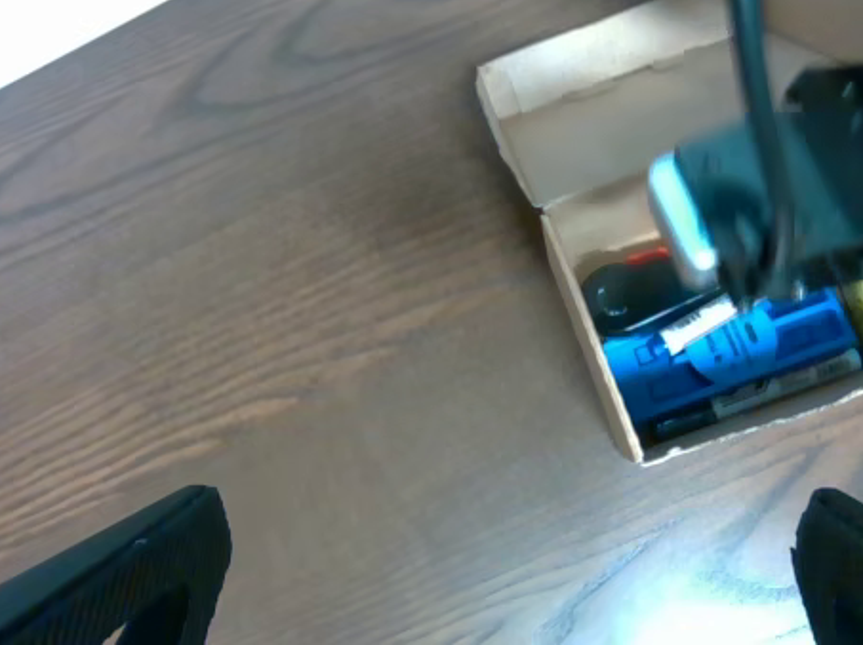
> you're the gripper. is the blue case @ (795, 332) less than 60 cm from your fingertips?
yes
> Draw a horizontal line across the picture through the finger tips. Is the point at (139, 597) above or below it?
below
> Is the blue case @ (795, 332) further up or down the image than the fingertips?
up
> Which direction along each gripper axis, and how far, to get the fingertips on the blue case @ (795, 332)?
17.2 cm to the right, then 10.4 cm down, then 25.2 cm forward
